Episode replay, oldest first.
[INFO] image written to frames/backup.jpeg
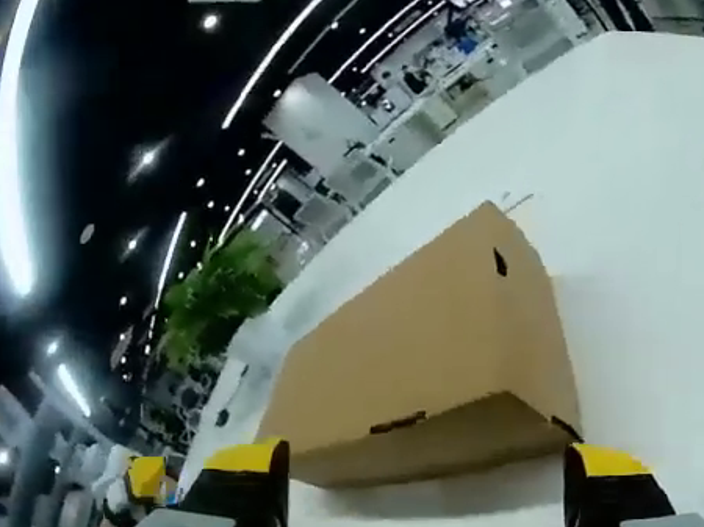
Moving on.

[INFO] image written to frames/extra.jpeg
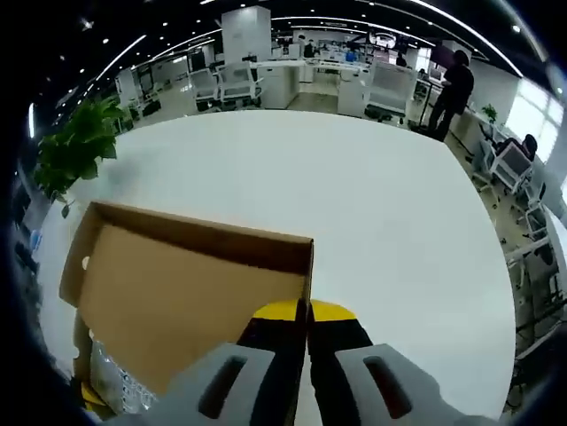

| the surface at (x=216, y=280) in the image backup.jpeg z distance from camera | 72 centimeters. |
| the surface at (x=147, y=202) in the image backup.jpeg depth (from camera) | 382 centimeters. |
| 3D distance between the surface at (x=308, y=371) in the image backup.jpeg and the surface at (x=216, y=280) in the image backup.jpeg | 51 centimeters. |
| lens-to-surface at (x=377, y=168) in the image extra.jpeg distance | 40 centimeters. |
